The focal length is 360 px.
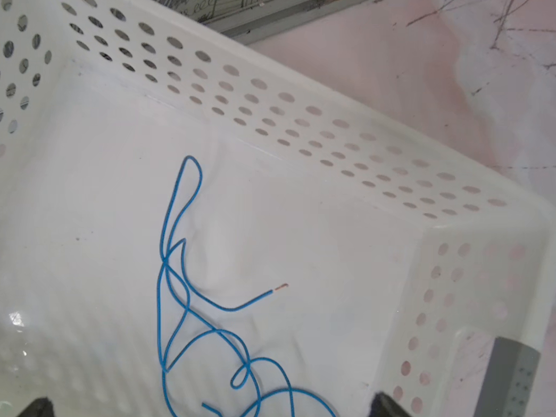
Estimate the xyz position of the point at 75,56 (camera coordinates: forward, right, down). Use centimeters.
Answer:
(20.7, -12.7, -8.9)

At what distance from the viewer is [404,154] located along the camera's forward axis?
0.194 metres

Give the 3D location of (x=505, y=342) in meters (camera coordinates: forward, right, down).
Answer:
(0.193, 0.105, 0.060)

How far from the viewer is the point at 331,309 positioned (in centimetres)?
24.4

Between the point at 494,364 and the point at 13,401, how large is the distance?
246 millimetres

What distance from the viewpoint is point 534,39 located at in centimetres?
31.8

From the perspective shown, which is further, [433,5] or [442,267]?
[433,5]

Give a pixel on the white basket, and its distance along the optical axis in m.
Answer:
[259, 99], 0.190 m

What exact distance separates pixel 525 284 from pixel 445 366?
5.6cm

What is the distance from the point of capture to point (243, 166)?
0.773ft

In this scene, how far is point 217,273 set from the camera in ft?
0.742

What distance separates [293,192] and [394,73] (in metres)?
0.115

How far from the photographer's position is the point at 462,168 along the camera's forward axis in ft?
0.623

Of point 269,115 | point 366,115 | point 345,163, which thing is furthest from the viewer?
point 345,163

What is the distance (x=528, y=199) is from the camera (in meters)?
0.196

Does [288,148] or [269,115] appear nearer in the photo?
[269,115]

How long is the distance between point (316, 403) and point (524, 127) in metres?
0.243

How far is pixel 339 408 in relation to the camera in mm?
238
